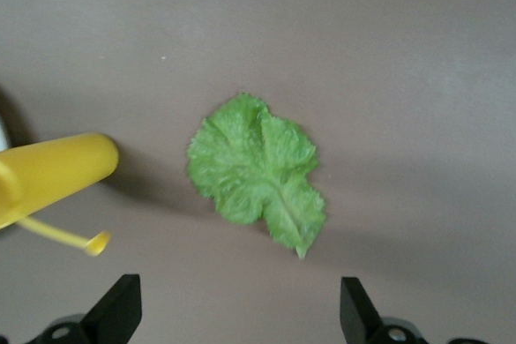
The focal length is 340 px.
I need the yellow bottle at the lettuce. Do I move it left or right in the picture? right
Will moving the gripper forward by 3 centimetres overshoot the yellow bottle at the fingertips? no
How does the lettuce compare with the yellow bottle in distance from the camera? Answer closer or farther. farther
